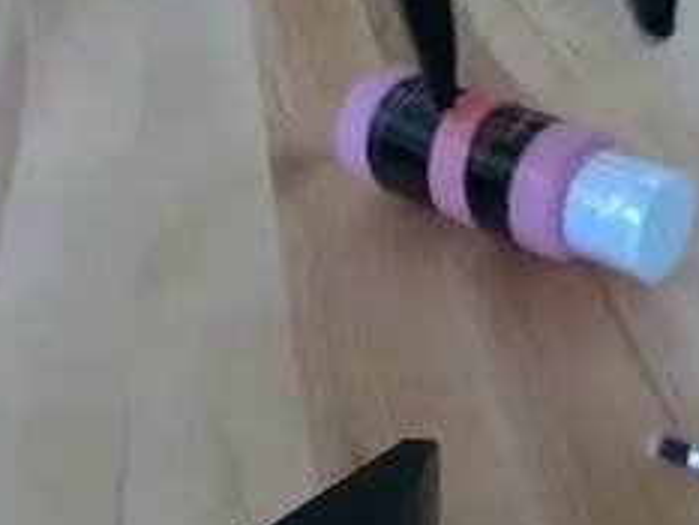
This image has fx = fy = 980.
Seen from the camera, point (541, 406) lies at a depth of 0.209m.
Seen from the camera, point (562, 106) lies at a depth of 0.295m.
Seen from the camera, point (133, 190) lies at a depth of 0.329m.
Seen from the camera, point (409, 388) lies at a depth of 0.227m.
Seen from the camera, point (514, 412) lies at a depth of 0.211m.
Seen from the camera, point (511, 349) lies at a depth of 0.225m.
